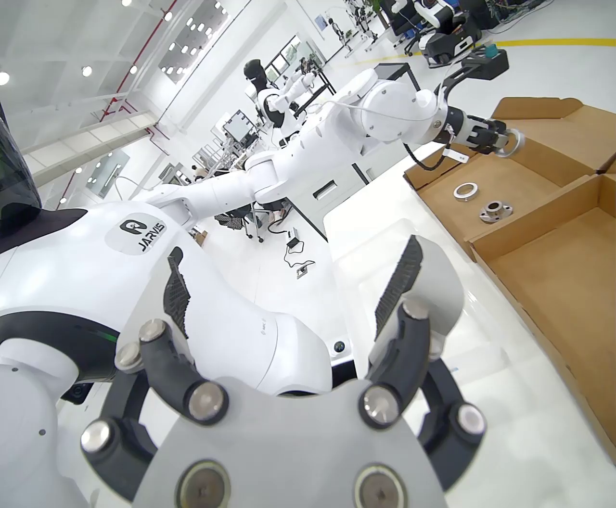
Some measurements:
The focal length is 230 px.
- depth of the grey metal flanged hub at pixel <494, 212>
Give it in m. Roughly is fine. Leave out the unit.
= 0.4
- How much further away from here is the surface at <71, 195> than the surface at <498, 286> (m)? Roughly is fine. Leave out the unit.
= 4.6
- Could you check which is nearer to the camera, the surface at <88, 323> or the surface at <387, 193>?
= surface at <88, 323>
